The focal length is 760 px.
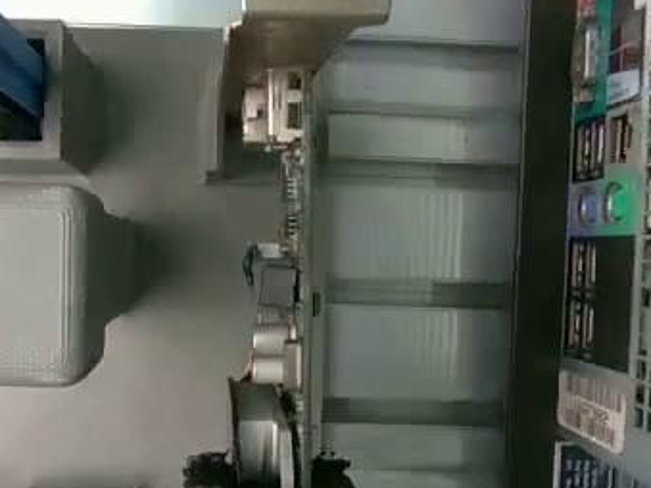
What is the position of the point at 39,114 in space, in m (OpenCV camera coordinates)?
(-0.072, -0.033, 0.183)

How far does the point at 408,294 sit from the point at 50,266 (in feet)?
0.543

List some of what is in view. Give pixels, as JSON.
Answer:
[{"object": "gpu", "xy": [281, 352]}]

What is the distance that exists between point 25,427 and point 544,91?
189 millimetres

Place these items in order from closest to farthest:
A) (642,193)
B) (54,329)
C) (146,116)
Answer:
1. (54,329)
2. (642,193)
3. (146,116)

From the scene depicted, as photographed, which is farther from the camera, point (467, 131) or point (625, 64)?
point (467, 131)

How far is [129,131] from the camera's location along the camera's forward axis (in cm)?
22.7

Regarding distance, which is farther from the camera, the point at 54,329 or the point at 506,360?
the point at 506,360

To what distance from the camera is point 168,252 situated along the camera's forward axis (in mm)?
228

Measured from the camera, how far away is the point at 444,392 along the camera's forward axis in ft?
0.801

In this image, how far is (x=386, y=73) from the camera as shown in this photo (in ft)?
0.792

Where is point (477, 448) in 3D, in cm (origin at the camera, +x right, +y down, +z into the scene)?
(4.7, 6.5, 24.5)

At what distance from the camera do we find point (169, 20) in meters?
0.232

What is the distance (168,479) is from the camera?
22.9 centimetres

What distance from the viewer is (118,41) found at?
22.8cm

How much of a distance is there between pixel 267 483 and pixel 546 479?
130mm

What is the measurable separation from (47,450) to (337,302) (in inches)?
3.99

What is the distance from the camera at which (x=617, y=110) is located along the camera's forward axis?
0.724 feet
